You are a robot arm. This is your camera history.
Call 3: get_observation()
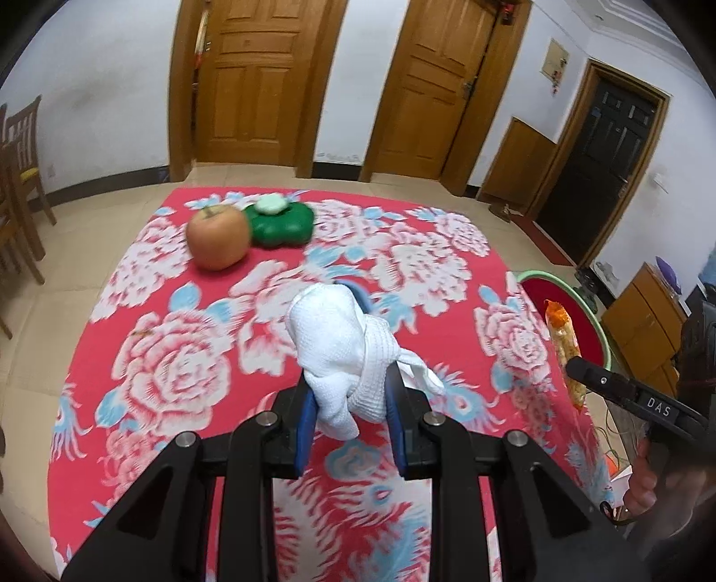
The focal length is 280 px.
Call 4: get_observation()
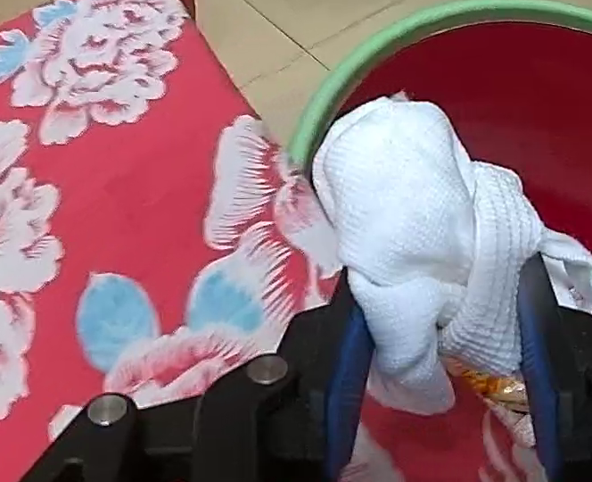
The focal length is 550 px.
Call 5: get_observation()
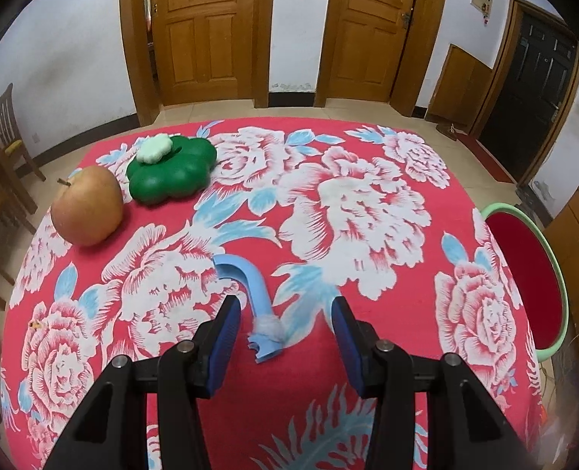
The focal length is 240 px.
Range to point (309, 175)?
22.6cm
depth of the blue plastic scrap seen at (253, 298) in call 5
12.9cm
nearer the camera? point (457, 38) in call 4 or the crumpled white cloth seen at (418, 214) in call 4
The crumpled white cloth seen at (418, 214) in call 4
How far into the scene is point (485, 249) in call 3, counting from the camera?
42.6cm
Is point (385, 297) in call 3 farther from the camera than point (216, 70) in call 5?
No
